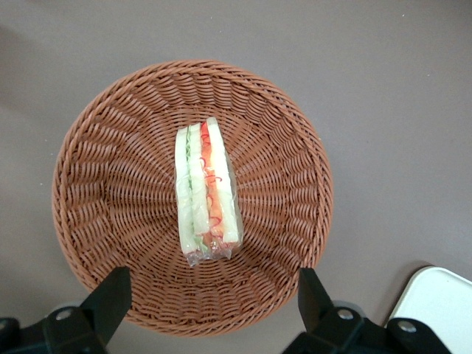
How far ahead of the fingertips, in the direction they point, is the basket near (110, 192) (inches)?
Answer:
6.9 inches.
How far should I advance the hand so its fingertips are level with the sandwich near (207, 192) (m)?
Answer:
0.099 meters.
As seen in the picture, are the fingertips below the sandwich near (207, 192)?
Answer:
Yes.
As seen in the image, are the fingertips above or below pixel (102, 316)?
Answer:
Above.
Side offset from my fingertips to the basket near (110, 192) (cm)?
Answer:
Left 13.6 centimeters.
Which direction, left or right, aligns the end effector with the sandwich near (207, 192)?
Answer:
Left.
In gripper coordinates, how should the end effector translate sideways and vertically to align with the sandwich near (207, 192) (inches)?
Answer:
Left 0.6 inches and up 1.0 inches.
